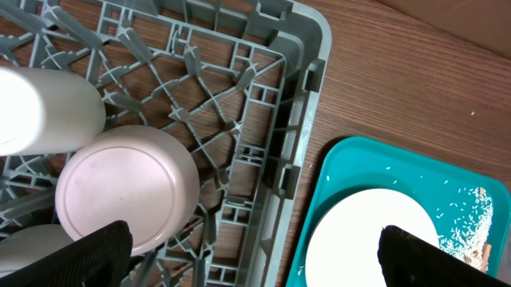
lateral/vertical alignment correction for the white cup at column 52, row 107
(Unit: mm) left 137 mm and up 18 mm
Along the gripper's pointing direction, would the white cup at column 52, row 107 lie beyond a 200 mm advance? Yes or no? no
